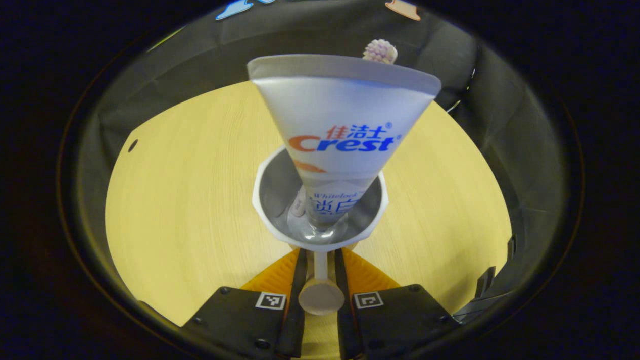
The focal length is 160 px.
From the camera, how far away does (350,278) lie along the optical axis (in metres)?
0.090

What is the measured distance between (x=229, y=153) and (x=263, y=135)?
0.069 meters

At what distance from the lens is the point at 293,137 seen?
0.165 ft

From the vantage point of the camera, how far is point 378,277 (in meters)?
0.087

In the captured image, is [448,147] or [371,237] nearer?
[371,237]

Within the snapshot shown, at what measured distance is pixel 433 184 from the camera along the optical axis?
0.770 ft

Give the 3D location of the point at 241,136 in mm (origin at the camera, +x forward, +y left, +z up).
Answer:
(258, 141, 91)

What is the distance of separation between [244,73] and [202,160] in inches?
15.21

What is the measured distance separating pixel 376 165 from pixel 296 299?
0.304 ft

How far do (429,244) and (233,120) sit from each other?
0.436m

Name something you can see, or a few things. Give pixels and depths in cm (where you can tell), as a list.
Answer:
- toothbrush (380, 50)
- cup (275, 192): 11.4 cm
- wooden desktop (189, 201): 19.2 cm
- toothpaste (340, 135): 4.8 cm

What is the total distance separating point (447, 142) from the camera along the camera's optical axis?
0.962 ft

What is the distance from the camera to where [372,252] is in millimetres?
182

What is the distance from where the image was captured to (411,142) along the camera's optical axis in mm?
279

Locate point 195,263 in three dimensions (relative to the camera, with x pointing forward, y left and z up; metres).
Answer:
(0.147, 0.177, -0.132)

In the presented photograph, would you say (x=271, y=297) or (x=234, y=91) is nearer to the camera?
(x=271, y=297)

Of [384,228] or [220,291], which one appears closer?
[220,291]

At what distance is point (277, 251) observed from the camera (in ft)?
0.570
